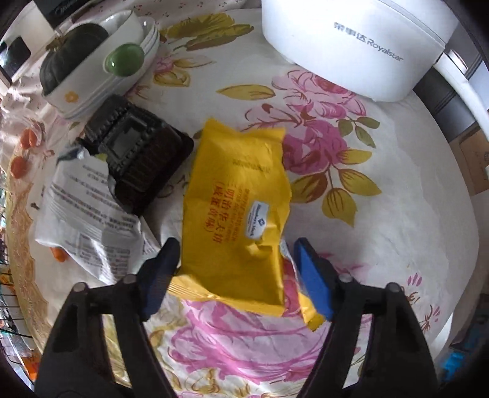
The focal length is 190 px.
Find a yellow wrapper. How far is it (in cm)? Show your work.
Pixel: (238, 214)
Opposite edges: (183, 207), (285, 223)
Size in the image = sqrt((285 - 183)^2 + (223 - 207)^2) = 103 px
Actual size ≈ 6.1 cm
Distance = focal length * actual size / size in the image = 190 * 6.1 / 103 = 11.3 cm
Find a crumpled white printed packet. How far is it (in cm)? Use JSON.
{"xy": [89, 214], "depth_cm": 7.6}
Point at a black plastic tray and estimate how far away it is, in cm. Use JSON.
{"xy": [137, 156], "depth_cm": 10.1}
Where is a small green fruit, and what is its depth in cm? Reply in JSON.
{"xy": [124, 60], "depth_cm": 9.8}
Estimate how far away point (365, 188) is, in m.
0.127
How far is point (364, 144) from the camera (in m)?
0.136
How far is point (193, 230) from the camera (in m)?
0.103
